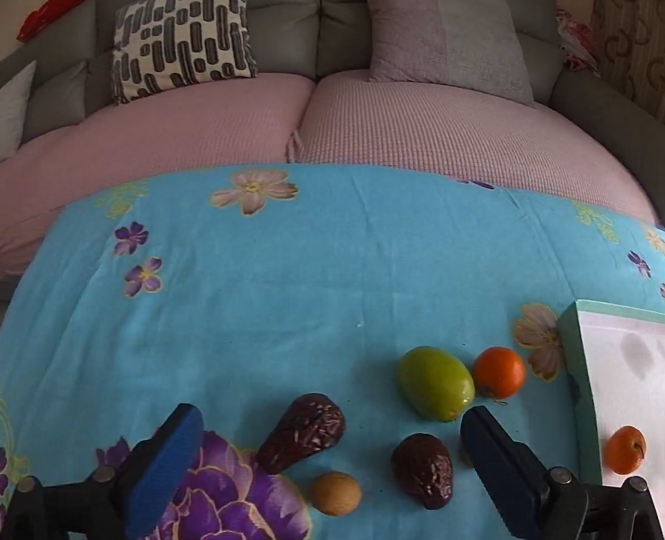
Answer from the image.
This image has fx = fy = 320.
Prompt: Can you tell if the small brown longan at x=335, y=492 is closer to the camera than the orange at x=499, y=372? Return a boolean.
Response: true

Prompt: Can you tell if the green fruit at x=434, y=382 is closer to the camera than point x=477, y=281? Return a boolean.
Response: true

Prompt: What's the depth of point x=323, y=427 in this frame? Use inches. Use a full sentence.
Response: In this image, the depth of point x=323, y=427 is roughly 6.1 in.

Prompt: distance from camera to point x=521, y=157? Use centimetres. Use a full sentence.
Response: Seen from the camera, point x=521, y=157 lies at a depth of 41.5 cm.

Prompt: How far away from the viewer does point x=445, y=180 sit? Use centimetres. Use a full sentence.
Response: Along the camera's viewing axis, point x=445, y=180 is 34.7 cm out.

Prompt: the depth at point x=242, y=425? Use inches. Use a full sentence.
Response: The estimated depth of point x=242, y=425 from the camera is 6.8 in.

